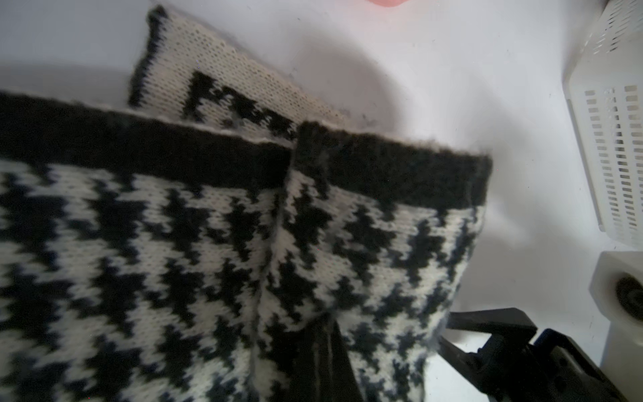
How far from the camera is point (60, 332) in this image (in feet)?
0.258

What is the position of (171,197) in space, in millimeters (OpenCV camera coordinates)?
(-55, 0, 83)

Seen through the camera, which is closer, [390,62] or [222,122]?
[222,122]

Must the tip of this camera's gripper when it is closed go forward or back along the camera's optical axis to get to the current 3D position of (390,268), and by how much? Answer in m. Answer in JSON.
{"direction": "back", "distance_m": 0.020}

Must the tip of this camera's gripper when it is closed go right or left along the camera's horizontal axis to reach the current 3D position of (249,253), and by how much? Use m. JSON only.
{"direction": "left", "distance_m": 0.030}

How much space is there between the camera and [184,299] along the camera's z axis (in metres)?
0.090

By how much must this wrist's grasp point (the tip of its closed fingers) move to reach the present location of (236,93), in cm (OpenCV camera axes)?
(-4.0, -9.6, 1.1)

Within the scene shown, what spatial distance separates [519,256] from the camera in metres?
0.244

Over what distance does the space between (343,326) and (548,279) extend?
0.347 meters

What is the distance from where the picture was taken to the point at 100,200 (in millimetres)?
76

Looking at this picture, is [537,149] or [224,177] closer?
[224,177]

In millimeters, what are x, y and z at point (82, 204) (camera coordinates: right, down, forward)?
(-79, 2, 75)

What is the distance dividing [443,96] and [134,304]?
0.703 ft

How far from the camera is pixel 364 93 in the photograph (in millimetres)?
139

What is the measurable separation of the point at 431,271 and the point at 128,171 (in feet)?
0.359

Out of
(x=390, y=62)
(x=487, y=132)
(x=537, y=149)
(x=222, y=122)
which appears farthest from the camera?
(x=537, y=149)

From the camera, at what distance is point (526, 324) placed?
152 mm

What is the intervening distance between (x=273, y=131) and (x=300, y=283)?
7.1 cm

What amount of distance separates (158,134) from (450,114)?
0.190 m

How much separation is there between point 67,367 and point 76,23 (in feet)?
0.388

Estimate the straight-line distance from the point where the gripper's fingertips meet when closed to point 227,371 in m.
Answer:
0.047

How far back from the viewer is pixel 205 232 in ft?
0.291

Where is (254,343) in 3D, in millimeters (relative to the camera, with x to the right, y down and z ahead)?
(-28, 57, 94)

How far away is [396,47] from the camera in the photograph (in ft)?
0.484

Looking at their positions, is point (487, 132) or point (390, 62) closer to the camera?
point (390, 62)

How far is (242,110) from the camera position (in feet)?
0.354

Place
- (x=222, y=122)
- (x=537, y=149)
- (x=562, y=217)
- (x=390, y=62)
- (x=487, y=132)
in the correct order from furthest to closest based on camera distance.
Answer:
(x=562, y=217) > (x=537, y=149) > (x=487, y=132) > (x=390, y=62) > (x=222, y=122)
